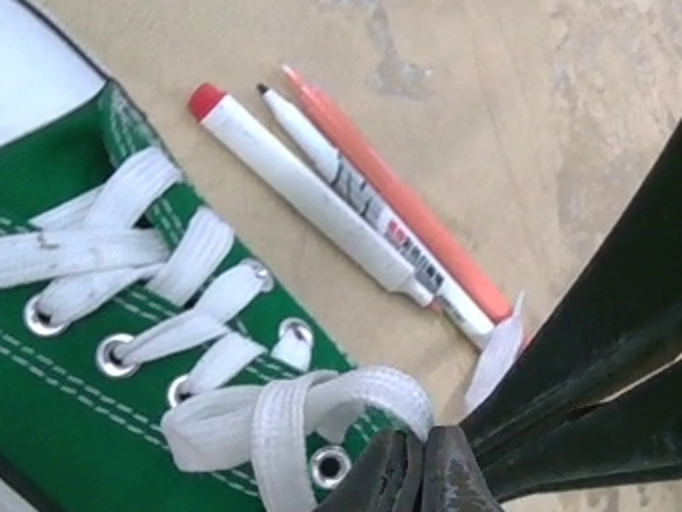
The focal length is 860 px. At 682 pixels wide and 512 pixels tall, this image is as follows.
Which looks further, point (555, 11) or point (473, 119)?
point (555, 11)

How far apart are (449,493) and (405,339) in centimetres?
19.9

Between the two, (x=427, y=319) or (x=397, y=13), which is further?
(x=397, y=13)

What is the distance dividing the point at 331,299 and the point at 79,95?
0.357ft

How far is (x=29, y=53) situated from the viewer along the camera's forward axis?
0.696ft

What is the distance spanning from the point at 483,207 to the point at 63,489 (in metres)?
0.210

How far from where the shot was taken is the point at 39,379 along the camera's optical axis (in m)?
0.192

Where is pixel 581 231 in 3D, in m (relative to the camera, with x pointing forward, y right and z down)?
(0.386, 0.111, -0.012)

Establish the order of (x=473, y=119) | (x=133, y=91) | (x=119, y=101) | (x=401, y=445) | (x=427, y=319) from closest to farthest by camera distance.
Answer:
(x=401, y=445) < (x=119, y=101) < (x=133, y=91) < (x=427, y=319) < (x=473, y=119)

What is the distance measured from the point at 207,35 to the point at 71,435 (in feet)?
0.510

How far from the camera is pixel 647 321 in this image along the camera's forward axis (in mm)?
138

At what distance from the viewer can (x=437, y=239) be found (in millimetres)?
315

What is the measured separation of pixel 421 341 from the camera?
0.306 metres

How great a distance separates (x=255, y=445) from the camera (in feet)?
0.478

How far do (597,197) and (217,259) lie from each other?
0.251m

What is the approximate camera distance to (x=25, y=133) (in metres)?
0.203

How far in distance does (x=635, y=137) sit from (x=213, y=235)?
1.003 feet

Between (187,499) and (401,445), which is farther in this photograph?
(187,499)

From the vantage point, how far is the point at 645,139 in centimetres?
44.7

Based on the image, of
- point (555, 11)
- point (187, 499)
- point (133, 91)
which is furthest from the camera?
point (555, 11)

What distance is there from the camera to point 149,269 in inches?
7.73

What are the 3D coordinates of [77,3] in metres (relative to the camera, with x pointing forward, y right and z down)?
(0.274, -0.077, -0.075)

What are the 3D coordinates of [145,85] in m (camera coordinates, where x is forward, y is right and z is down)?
(0.279, -0.059, -0.052)
